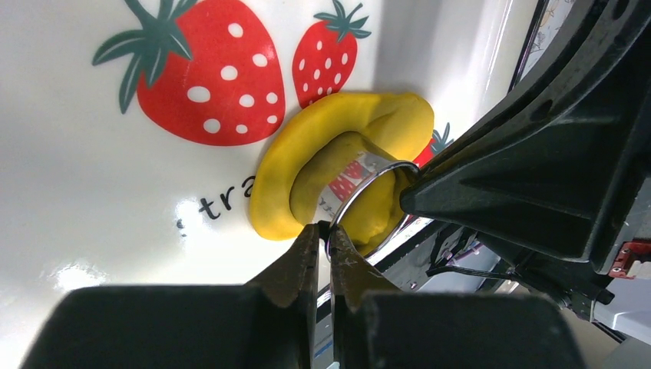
Where does the white strawberry-print tray at column 154, row 88 sit laterally compared with the fingertips? Give it in millimeters. Roughly is fine. Answer in JSON. Positive means right.
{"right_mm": -48}
how far forward along the gripper's axis is the yellow dough at column 391, row 118 relative to the finger tips
Give it in millimeters. Roughly is fine. Answer in JSON.
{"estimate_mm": 58}
Can you see if the yellow dough at column 391, row 118 is left of the fingertips? Answer in JSON.
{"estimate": false}
